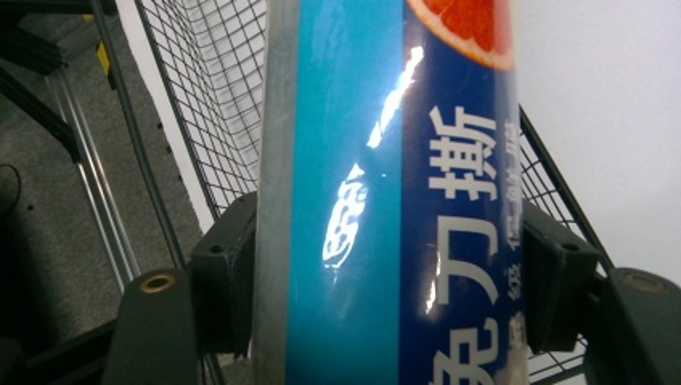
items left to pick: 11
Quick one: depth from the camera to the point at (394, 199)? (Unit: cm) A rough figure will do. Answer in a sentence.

It's 6 cm away.

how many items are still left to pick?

there are 11 items left to pick.

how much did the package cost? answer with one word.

unknown

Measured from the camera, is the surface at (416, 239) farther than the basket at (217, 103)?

no

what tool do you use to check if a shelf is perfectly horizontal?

a spirit level

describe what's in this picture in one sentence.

a blue package with white chinese characters and a slice of citrus fruit on it is held up close between dark gripper fingers, with a black wire basket behind it.

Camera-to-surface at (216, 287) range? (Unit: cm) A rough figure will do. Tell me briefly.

7 cm, roughly.

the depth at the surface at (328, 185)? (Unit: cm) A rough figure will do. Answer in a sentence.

The depth is 6 cm.

